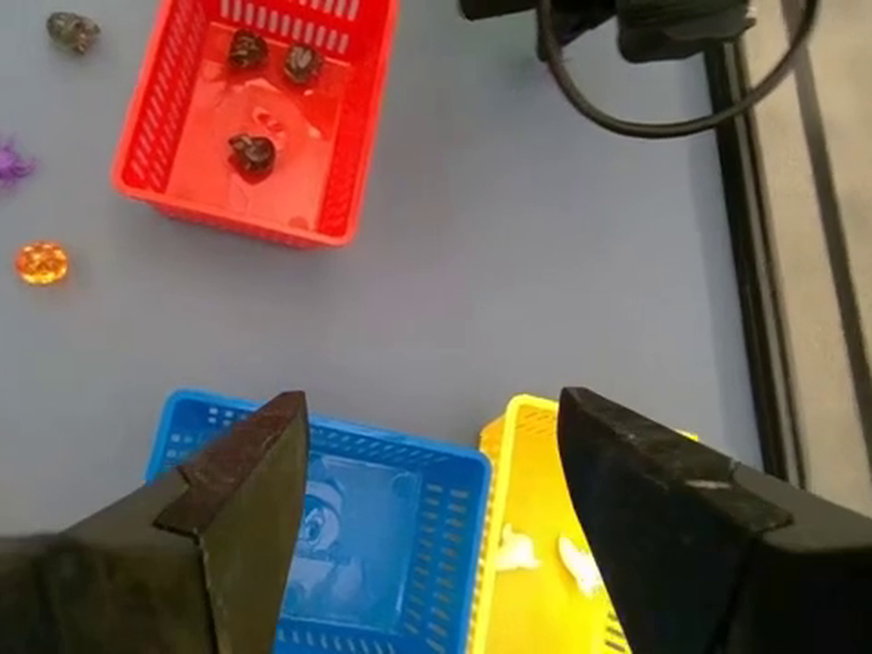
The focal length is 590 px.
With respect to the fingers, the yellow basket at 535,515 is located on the right.
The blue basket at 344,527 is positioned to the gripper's left.
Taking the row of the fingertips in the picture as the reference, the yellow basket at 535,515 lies below it.
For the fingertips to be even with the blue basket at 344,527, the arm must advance 158 millimetres.
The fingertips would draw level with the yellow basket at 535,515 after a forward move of 183 millimetres.
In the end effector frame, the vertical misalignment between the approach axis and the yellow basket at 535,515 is 167 millimetres down.
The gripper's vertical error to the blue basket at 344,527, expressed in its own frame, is 155 millimetres down.
